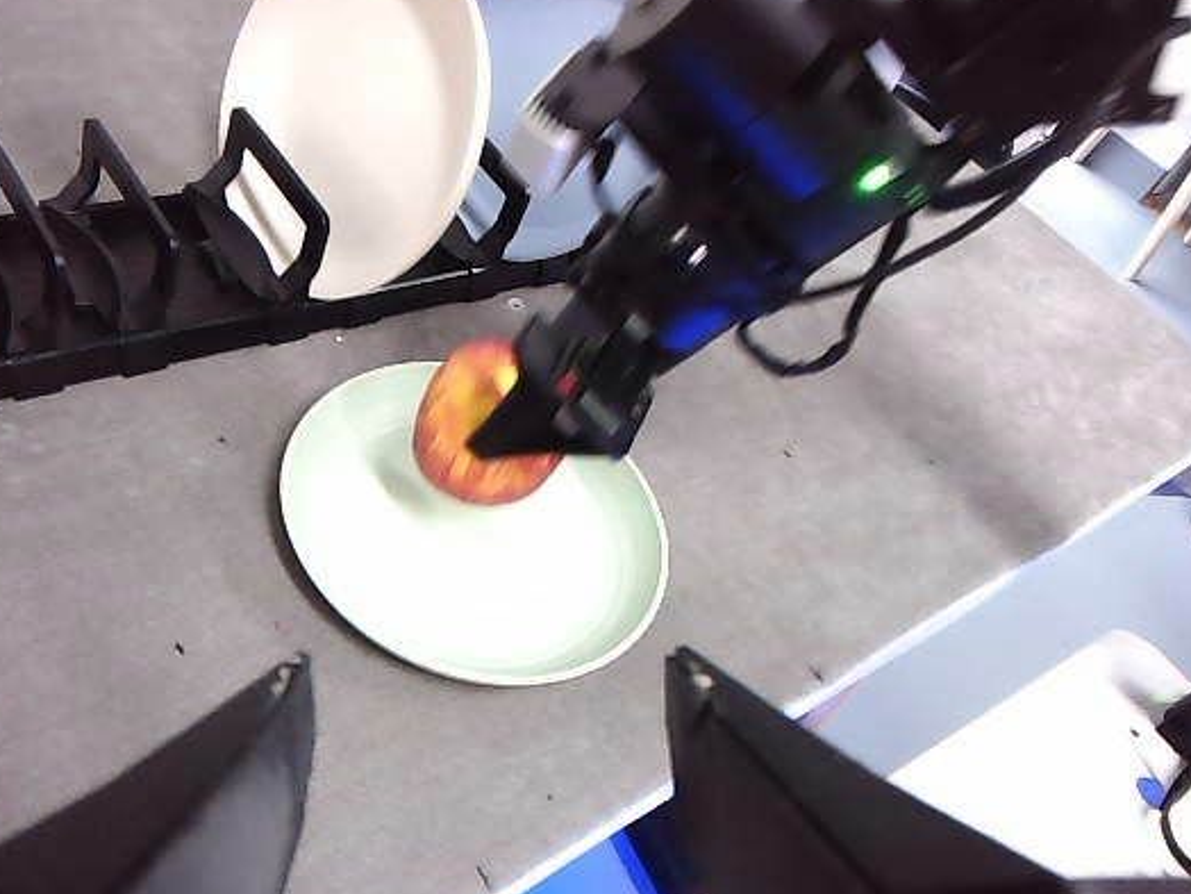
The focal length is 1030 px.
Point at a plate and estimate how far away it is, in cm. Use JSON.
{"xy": [532, 590], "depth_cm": 51.4}
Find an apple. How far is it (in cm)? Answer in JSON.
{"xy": [471, 383], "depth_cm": 46.5}
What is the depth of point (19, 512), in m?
0.462
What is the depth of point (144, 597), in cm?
45.4
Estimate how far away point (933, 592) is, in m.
0.611
